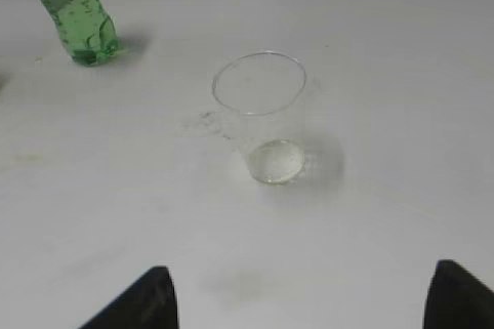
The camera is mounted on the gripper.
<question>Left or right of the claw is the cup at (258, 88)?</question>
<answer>left</answer>
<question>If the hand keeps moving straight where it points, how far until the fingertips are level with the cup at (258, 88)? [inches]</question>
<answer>13 inches</answer>
